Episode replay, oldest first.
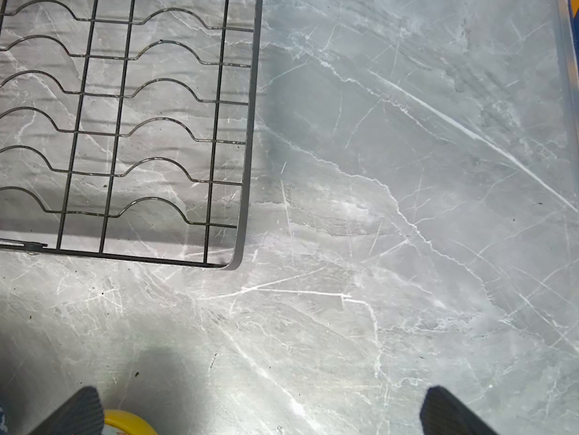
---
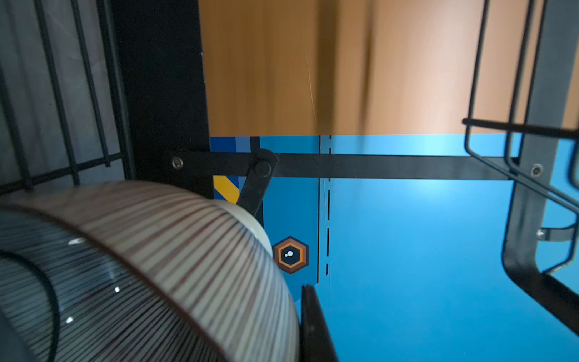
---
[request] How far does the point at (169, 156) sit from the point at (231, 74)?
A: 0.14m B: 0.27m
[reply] A
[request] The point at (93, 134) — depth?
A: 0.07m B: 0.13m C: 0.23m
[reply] B
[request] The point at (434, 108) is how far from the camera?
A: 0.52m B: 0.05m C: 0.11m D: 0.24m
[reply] D
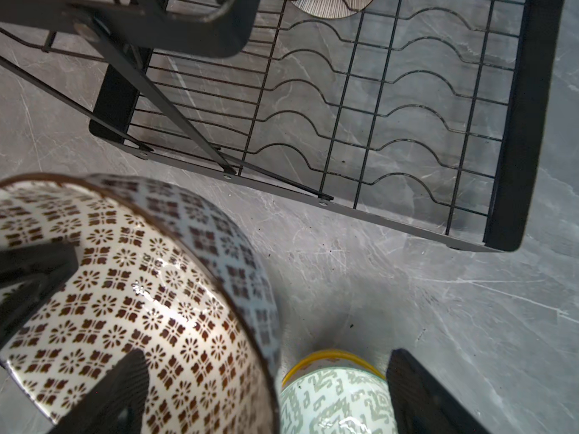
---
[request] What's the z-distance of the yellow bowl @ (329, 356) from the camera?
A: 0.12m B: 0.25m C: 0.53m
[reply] B
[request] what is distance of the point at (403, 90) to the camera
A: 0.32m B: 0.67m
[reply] A
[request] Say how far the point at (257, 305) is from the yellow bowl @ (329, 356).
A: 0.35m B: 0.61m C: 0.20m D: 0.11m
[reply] C
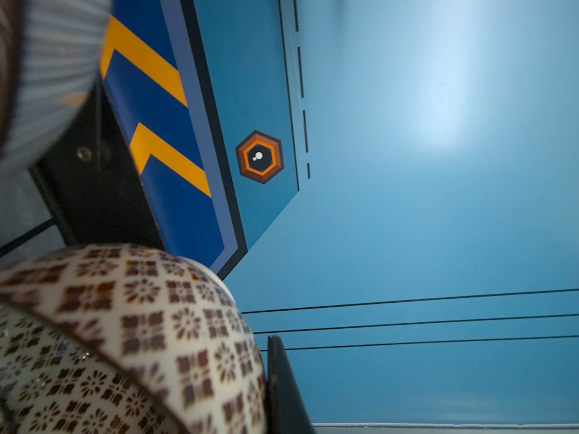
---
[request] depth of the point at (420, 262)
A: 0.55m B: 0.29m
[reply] B
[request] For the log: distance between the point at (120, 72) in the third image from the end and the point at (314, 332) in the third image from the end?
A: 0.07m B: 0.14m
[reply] B
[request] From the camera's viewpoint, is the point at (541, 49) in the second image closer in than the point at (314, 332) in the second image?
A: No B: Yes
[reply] A
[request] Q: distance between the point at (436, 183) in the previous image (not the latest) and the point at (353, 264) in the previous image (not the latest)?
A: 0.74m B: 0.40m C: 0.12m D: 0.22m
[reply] C
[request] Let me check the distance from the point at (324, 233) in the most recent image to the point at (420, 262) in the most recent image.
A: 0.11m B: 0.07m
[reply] A
